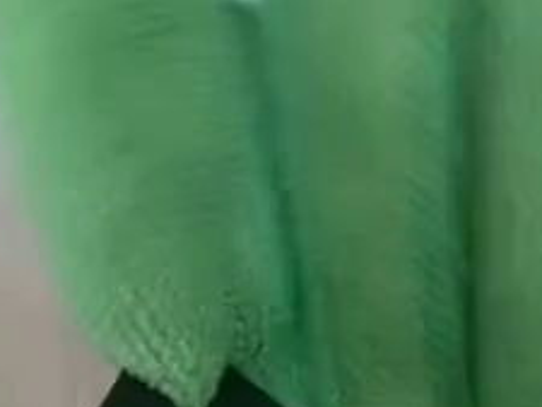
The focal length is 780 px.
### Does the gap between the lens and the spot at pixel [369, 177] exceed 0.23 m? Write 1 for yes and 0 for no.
0

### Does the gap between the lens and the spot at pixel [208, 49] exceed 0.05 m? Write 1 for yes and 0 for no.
1

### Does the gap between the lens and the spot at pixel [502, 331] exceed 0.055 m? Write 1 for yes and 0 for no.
1

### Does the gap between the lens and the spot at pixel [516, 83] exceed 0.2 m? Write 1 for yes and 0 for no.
0

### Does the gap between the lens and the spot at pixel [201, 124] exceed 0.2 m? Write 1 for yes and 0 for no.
0

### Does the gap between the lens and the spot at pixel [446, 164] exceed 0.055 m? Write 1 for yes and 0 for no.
1

